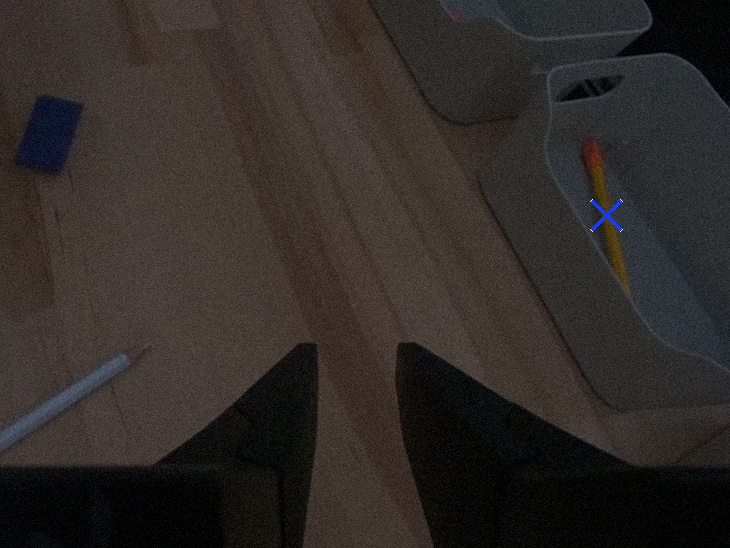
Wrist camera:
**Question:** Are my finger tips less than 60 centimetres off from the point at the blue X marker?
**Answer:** Yes.

